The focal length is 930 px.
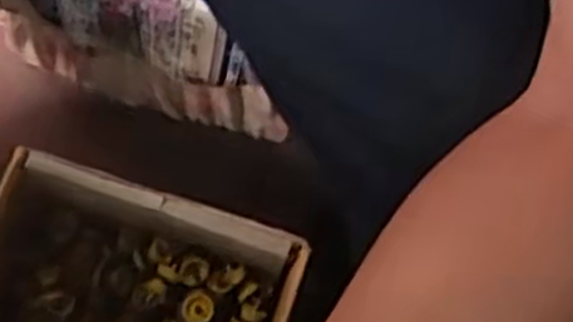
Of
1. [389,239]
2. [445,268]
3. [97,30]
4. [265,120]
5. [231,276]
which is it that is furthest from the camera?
[265,120]

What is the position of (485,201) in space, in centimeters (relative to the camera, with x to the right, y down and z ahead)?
(7.3, 1.5, 34.6)

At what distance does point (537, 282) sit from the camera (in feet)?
1.085

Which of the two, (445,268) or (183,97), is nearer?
(445,268)

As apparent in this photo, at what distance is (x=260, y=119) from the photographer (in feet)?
2.731

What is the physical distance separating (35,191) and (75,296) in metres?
0.095

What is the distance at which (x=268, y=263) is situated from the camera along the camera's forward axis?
0.733 metres

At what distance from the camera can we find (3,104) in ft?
3.019

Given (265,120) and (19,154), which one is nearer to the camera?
(19,154)

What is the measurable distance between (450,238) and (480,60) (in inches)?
4.46

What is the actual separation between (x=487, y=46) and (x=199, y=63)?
0.985 feet

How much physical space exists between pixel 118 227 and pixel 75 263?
0.156 feet

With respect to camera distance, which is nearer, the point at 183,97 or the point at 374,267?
the point at 374,267

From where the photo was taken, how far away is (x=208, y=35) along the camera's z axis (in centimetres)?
65.3

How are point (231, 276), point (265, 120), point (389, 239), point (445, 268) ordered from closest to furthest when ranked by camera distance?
1. point (445, 268)
2. point (389, 239)
3. point (231, 276)
4. point (265, 120)

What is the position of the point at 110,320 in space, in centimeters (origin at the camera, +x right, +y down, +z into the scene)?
(-14.5, 13.1, 75.1)

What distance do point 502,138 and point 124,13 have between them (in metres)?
0.357

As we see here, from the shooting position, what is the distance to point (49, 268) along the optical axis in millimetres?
745

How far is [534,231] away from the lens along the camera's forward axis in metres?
0.333

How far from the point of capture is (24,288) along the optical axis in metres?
0.746

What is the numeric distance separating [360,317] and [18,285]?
464 millimetres

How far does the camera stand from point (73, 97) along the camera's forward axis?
36.69 inches

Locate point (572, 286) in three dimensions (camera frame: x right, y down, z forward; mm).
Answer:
(100, 44, 331)
